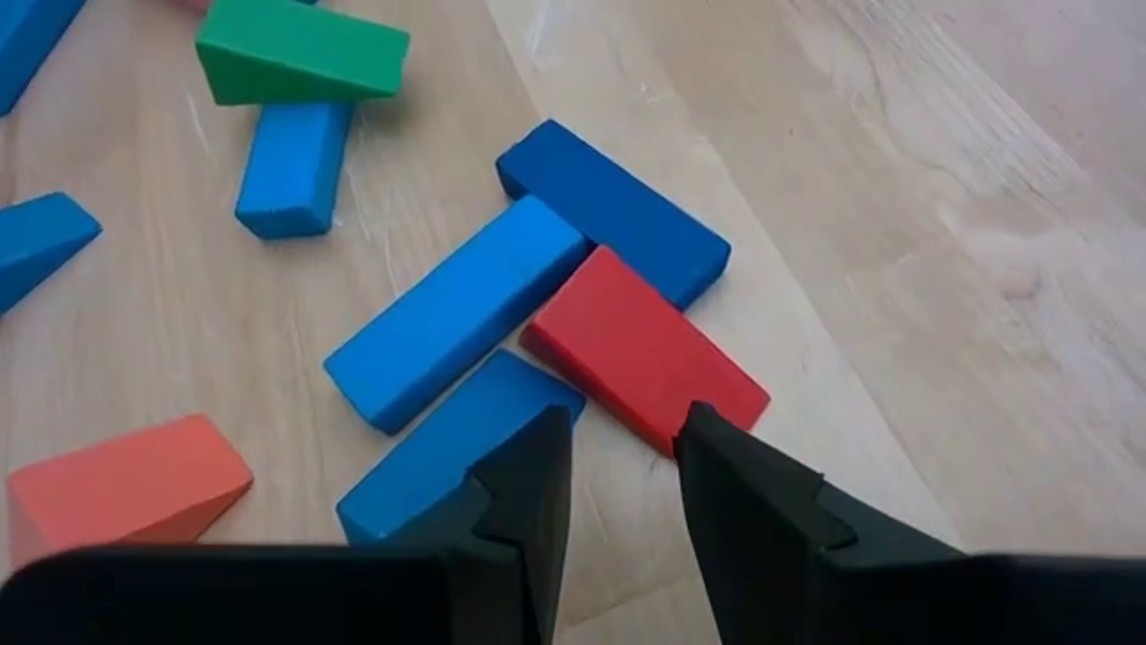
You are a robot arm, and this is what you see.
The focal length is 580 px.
Determine whether the blue block near 478,294 is narrower than 6 cm. Answer yes or no. yes
Checking: how far is the blue block near 478,294 from the green block near 289,52, in cm? 10.6 cm
What depth would a depth sensor at the camera report for the red block near 606,332, in cm? 14.2 cm
